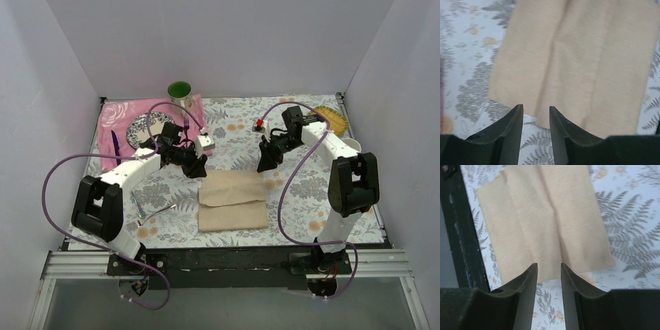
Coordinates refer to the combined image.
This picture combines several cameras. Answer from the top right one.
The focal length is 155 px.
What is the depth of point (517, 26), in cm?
23.8
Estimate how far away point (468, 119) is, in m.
0.229
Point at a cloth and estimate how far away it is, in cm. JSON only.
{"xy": [579, 65], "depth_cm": 25.1}
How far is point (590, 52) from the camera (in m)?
0.253
